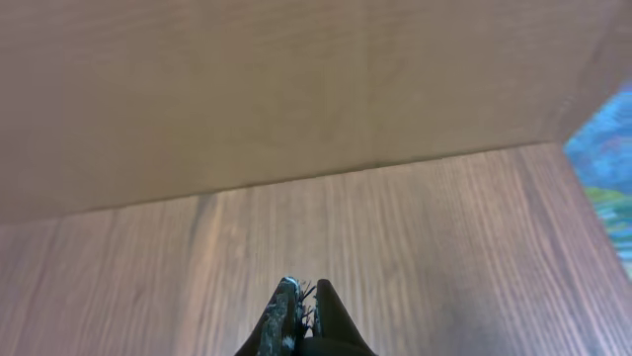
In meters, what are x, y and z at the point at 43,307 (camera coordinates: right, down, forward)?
(-0.319, 0.155, 0.377)

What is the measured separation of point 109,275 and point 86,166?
0.455 feet

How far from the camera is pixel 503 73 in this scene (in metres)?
0.25

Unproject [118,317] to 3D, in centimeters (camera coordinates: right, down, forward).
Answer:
(-21.6, 15.7, 35.2)

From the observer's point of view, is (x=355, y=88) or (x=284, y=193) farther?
(x=284, y=193)

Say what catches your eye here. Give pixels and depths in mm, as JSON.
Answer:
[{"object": "pale wall", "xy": [297, 90], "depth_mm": 255}]

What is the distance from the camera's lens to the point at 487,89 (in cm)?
26.8

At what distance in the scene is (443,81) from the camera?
0.26m

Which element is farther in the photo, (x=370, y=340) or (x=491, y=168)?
(x=491, y=168)

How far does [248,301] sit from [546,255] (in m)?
0.29

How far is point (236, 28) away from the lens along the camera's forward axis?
20.1 cm

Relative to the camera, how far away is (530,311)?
278mm

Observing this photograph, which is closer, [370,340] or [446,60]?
[446,60]

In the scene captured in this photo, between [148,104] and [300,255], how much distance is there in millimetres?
205

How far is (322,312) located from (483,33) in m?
0.23

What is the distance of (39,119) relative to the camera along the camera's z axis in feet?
0.85

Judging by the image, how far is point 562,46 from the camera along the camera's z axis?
0.23m

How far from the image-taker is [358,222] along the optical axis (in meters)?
0.35
